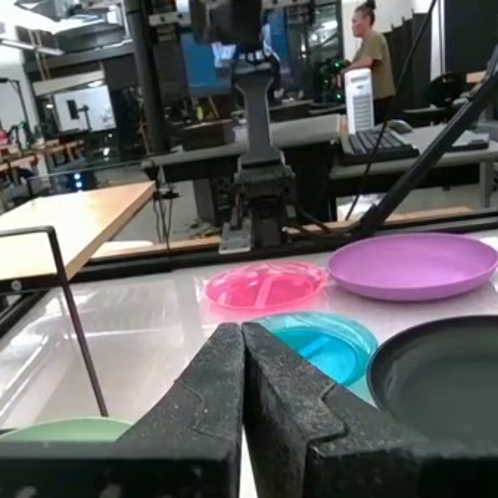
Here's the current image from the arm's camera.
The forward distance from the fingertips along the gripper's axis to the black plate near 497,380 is 8.5 inches.
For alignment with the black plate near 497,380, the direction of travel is right.
